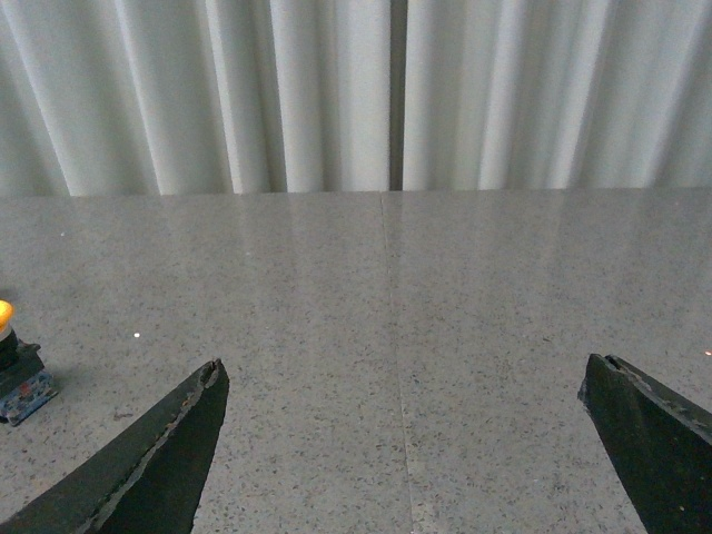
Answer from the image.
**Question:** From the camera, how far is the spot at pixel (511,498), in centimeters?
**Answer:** 24.1 centimeters.

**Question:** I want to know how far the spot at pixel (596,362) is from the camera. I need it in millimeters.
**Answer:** 97 millimeters.

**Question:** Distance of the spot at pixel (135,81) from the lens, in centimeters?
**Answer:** 59.0 centimeters.

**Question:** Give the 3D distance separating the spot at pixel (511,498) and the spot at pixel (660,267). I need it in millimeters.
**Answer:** 333 millimeters.

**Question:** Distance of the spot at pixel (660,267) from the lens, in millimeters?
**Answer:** 448 millimeters.

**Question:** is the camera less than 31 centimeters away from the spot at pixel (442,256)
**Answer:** No.

